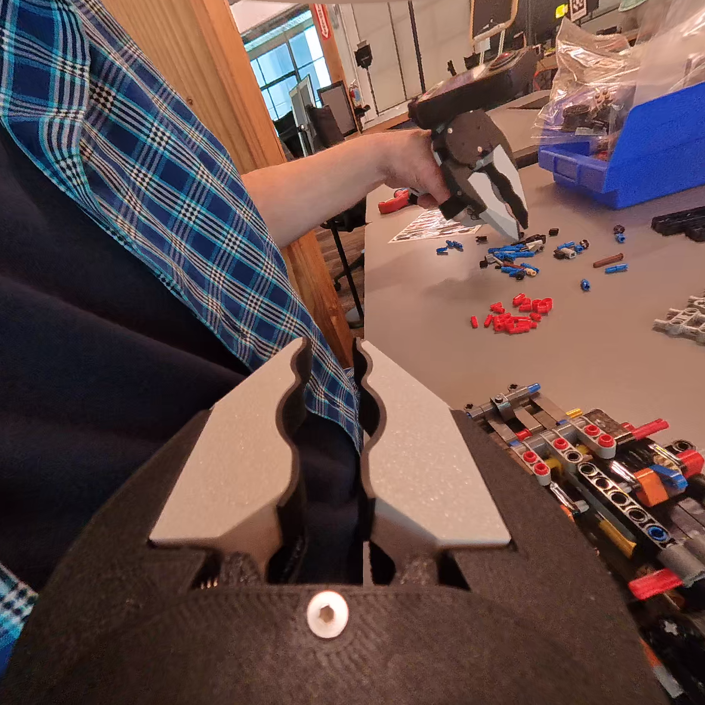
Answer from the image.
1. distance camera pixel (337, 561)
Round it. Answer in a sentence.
The depth of pixel (337, 561) is 19 cm.
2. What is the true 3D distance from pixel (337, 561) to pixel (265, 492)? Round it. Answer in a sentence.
The distance separating pixel (337, 561) and pixel (265, 492) is roughly 15 cm.
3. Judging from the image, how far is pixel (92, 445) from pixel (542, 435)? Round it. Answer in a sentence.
Measured point to point, pixel (92, 445) and pixel (542, 435) are 21 cm apart.
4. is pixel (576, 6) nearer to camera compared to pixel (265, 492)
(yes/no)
no
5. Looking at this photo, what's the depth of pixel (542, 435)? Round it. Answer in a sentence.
Relative to the camera, pixel (542, 435) sits at a depth of 18 cm.
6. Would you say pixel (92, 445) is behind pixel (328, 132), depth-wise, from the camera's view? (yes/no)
no
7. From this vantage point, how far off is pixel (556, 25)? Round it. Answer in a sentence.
Seen from the camera, pixel (556, 25) lies at a depth of 479 cm.
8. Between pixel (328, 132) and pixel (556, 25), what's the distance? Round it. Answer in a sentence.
distance from pixel (328, 132) to pixel (556, 25) is roughly 566 cm
